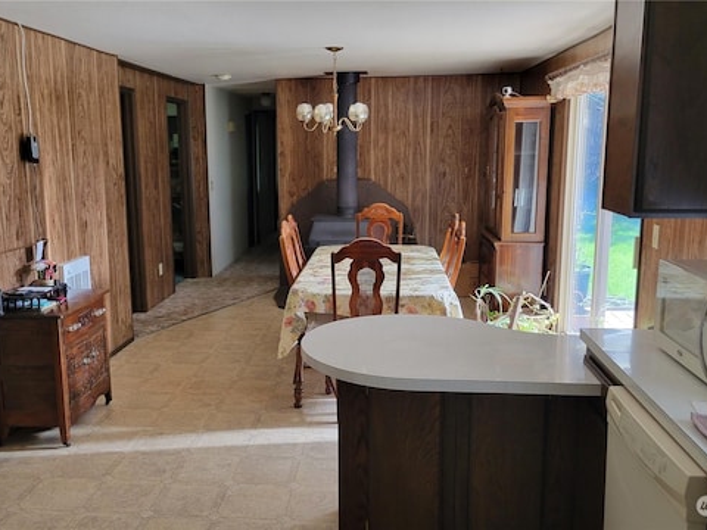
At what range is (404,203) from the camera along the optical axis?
21.5 ft

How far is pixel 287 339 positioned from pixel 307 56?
2362mm

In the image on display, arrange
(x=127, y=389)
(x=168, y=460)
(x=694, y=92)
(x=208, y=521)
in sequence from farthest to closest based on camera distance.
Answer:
(x=127, y=389)
(x=168, y=460)
(x=208, y=521)
(x=694, y=92)

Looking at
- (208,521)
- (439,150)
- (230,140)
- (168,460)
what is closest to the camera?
(208,521)

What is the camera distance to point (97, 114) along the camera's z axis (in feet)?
13.9

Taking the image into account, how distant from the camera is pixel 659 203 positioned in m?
1.78

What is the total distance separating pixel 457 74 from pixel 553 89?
1746 millimetres

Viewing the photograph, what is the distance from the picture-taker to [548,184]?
16.7ft

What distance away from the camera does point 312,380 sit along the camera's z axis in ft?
13.1

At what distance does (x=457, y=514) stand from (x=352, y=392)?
496 millimetres

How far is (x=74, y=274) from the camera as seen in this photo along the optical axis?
3.88 metres

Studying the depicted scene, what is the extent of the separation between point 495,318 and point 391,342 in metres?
2.60

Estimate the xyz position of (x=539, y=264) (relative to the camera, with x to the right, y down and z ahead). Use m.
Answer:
(1.49, -0.01, 5.21)

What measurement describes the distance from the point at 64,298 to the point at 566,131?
3545 mm

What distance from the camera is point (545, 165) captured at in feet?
16.6

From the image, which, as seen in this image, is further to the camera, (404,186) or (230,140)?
(230,140)

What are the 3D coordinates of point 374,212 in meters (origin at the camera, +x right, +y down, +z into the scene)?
(0.17, -0.43, 5.31)

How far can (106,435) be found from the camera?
3.24m

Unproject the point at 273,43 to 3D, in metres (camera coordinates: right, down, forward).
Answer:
(-0.52, -1.43, 4.11)

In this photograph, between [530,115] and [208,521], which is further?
[530,115]

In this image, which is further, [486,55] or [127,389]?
[486,55]

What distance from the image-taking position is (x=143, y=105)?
5.51m

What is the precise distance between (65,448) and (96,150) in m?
2.02
